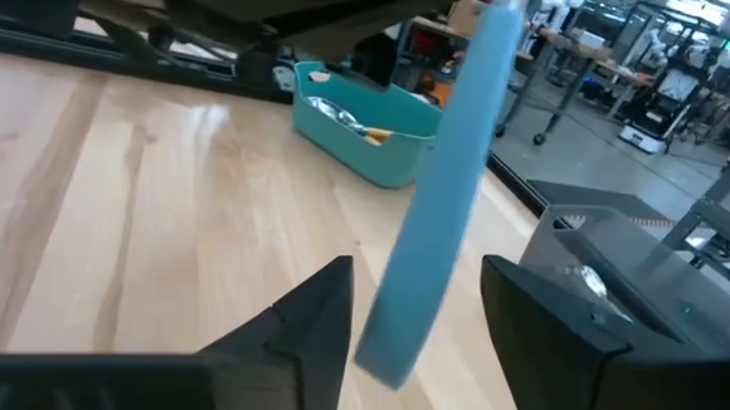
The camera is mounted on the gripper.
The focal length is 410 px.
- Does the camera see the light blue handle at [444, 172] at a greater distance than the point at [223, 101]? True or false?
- false
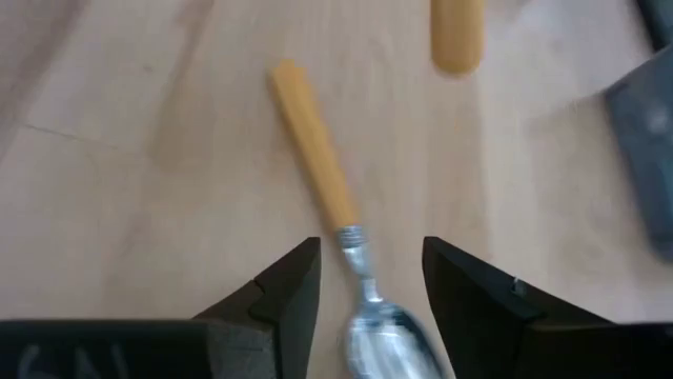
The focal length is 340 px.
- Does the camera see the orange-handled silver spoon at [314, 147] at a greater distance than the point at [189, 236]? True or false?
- true
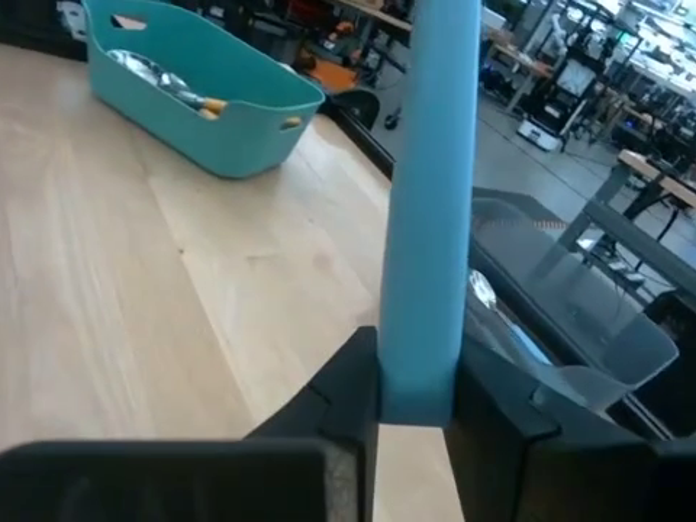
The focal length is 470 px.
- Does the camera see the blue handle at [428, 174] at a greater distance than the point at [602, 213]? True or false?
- false
